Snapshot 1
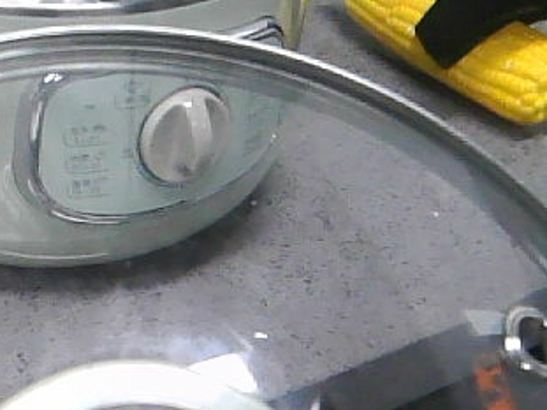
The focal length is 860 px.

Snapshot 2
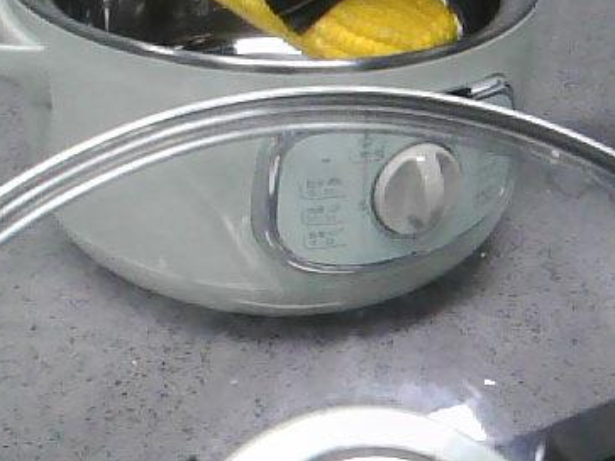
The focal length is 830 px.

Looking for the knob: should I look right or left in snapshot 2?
Right
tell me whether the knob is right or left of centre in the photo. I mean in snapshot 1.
Left
